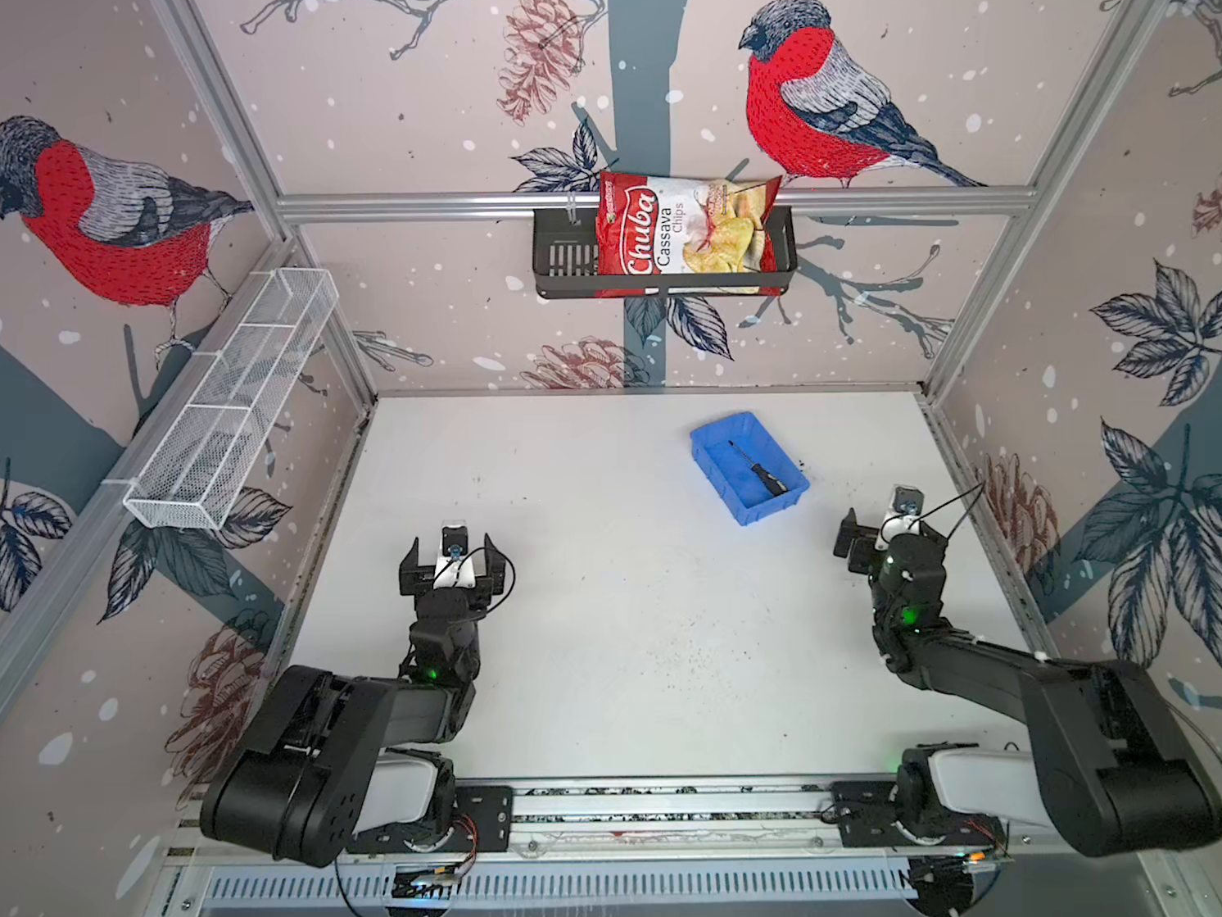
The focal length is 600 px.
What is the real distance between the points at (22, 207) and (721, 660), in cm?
96.2
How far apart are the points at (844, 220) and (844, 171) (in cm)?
9.3
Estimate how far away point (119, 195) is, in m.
0.685
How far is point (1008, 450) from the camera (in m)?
1.048
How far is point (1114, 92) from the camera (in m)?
0.809
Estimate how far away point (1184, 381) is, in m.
0.706
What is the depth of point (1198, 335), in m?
0.685
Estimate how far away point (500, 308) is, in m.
1.131
